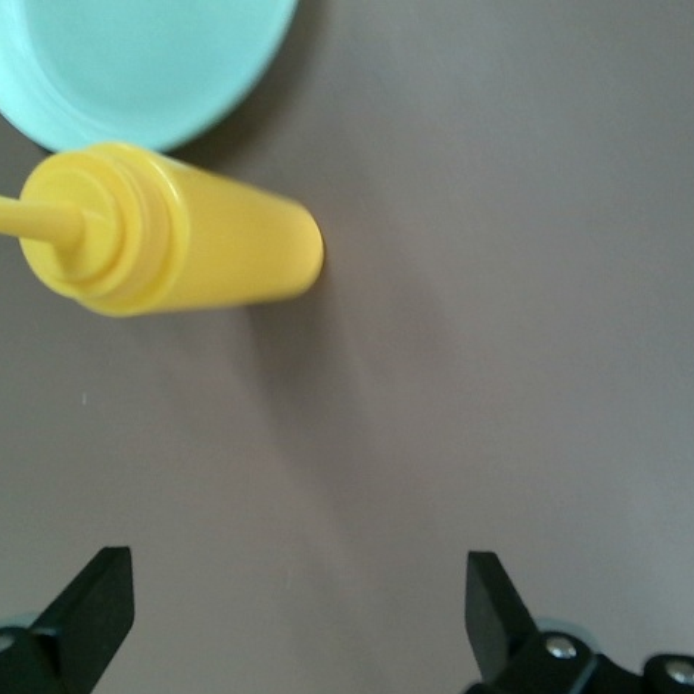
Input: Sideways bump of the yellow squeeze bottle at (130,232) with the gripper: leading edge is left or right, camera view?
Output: Left.
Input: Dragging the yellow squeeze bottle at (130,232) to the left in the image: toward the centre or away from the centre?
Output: Away from the centre.
